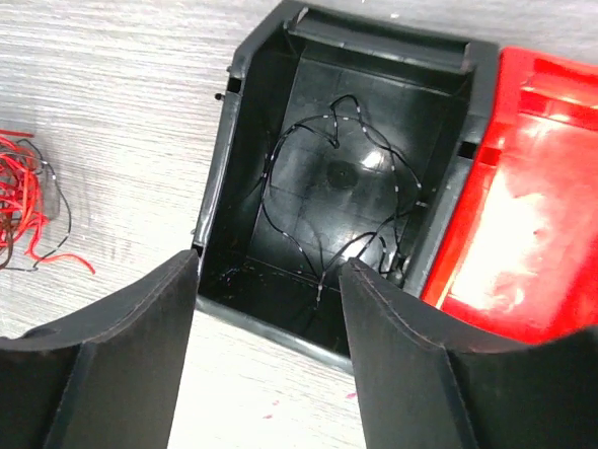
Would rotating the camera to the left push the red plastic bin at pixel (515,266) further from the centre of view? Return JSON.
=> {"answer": "yes"}
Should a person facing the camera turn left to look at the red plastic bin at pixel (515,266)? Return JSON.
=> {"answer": "yes"}
